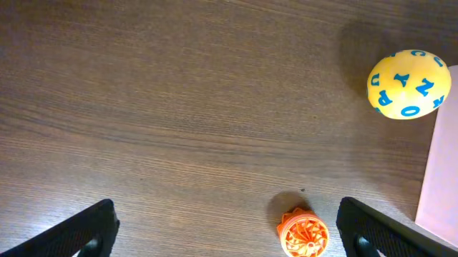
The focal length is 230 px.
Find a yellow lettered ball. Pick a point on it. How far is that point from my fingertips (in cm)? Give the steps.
Where the fingertips would meet: pixel (227, 210), depth ≈ 9.5 cm
Yellow lettered ball: pixel (409, 81), depth ≈ 20.0 cm
Forward = object depth − fingertip depth = 20.0 − 9.5 = 10.5 cm
Right of the fingertips ≈ 15.7 cm
Down from the fingertips ≈ -7.5 cm
Straight-line distance = √(forward² + right² + down²) = √(10.5² + 15.7² + (-7.5)²) = 20.3 cm
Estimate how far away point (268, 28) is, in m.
0.253
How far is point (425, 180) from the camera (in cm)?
26.9
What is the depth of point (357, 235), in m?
0.082
